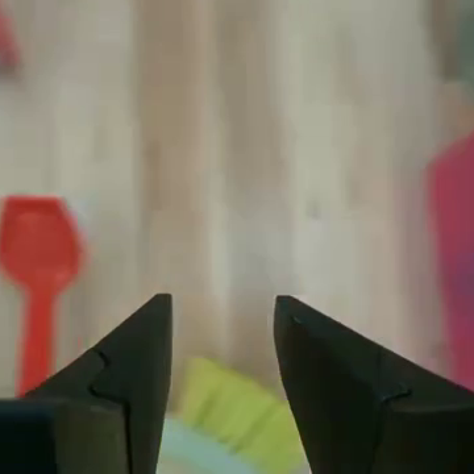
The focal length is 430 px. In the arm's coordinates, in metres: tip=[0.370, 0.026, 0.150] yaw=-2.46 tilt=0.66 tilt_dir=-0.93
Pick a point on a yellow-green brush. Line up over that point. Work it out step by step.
Yellow-green brush: pixel (231, 420)
Where the gripper would land: (199, 341)
Gap right in the image ≈ 0.015 m
Gap up in the image ≈ -0.039 m
Image right, in the arm's axes = (cos(yaw), sin(yaw)) = (cos(-2.46), sin(-2.46)) = (-0.777, -0.630)
Image up, in the arm's axes = (-sin(yaw), cos(yaw)) = (0.630, -0.777)
Move = gap right · image right + gap up · image up = 0.015 · (-0.777, -0.630) + (-0.039) · (0.630, -0.777) = (-0.036, 0.021) m
Target = tip + move = (0.370, 0.026) + (-0.036, 0.021) = (0.334, 0.047) m
Distance to move = √((-0.036)² + 0.021²) = 0.042 m
Already lined up (within 0.02 m)? 0.042 ≥ 0.02, so no
